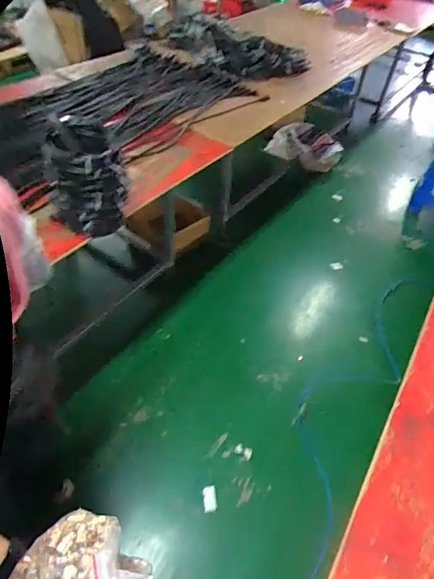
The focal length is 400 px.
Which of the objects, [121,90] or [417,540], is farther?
[121,90]

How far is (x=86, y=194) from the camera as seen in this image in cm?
121.4

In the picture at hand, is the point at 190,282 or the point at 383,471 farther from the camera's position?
the point at 190,282

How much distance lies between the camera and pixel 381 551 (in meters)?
0.75

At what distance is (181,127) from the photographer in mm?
1814

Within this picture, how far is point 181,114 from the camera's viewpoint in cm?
184.6

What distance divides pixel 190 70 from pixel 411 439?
1.94 metres

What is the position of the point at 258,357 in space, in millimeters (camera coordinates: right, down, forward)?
(196, 325, 1899)

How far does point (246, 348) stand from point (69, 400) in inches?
32.22

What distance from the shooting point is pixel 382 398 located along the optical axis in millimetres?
1602

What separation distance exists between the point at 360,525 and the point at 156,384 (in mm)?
1159

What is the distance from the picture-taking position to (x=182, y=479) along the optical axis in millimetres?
1553

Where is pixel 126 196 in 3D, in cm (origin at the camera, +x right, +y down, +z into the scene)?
(-27.6, -28.4, 121.2)

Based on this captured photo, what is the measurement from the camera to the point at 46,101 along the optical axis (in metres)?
2.08

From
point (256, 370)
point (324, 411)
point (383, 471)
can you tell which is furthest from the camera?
point (256, 370)

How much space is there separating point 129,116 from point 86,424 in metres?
1.46

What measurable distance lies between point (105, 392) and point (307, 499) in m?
0.91

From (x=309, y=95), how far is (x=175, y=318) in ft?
4.80

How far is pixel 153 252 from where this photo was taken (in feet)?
7.59

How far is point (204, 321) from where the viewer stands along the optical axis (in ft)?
6.60

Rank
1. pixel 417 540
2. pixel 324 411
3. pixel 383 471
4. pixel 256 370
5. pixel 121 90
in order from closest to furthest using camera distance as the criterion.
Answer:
pixel 417 540, pixel 383 471, pixel 324 411, pixel 256 370, pixel 121 90

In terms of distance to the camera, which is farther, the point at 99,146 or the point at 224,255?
the point at 224,255

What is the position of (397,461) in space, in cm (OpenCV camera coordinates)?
(38.7, 36.9, 85.5)
